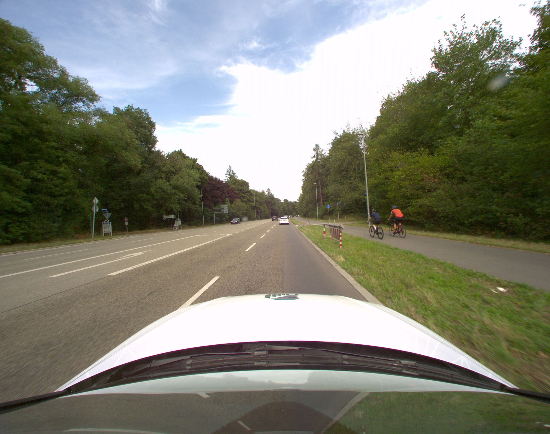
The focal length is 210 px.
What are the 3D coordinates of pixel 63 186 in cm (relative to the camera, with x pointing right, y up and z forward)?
(-1898, 253, 1810)

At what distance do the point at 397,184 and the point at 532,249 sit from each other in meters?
9.57

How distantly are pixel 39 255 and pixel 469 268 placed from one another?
18.2 m

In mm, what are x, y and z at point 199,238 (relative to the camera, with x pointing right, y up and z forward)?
(-6406, -1808, 16726)

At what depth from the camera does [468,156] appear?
10.9m

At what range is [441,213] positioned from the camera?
33.1ft

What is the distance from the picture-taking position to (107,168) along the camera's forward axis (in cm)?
3102

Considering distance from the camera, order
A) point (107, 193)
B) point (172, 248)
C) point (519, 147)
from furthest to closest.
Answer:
point (107, 193)
point (172, 248)
point (519, 147)

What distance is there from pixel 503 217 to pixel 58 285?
14685mm

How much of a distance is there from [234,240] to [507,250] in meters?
12.8

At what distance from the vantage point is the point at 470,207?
9349 mm

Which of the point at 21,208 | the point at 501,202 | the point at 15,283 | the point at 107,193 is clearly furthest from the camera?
the point at 107,193

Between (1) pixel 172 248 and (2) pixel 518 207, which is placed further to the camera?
(1) pixel 172 248

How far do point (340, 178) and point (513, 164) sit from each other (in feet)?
102

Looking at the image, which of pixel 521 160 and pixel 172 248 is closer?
pixel 521 160

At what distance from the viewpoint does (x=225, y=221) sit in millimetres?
67423

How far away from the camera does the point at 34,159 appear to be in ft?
57.3

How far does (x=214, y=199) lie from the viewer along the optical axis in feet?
192

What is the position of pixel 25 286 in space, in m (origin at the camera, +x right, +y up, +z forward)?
(-6.38, -1.76, 5.18)

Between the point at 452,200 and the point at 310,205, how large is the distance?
58.4 meters

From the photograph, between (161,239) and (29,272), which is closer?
(29,272)

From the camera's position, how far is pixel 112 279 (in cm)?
559

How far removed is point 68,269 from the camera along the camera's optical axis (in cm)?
711
